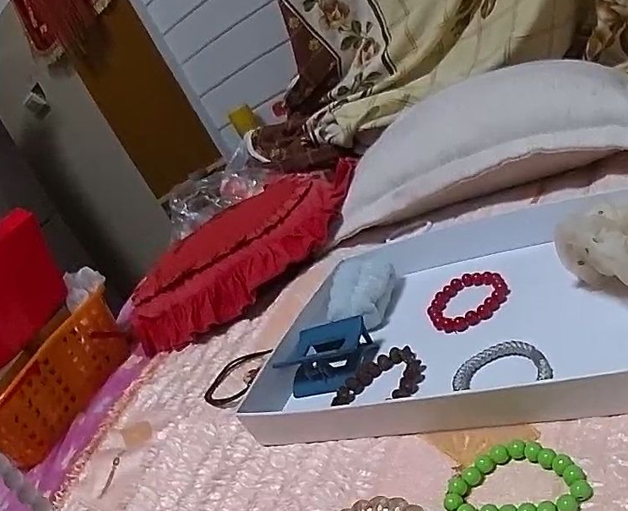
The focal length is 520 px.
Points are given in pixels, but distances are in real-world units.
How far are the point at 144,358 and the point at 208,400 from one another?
12.74 inches

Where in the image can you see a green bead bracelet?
(518, 484)

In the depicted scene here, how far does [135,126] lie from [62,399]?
113.3cm

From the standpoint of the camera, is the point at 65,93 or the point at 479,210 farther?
the point at 65,93

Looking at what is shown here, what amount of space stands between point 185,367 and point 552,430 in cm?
45.1

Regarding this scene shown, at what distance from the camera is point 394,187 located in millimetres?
564

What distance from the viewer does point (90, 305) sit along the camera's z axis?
764mm

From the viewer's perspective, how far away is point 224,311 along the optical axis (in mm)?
596

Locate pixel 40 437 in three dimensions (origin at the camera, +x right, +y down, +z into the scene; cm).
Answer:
(-40.8, 22.4, 65.2)

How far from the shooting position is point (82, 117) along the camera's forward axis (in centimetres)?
170.1

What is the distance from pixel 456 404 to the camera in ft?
0.831

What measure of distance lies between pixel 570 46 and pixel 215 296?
2.618ft

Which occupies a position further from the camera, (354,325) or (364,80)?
(364,80)

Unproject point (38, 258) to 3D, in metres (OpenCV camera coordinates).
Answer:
(-0.420, -0.026, 0.723)

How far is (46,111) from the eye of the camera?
1.765 meters

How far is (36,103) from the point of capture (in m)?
1.748

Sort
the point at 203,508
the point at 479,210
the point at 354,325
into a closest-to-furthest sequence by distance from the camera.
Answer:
the point at 203,508
the point at 354,325
the point at 479,210

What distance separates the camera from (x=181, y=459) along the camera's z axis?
1.329 ft
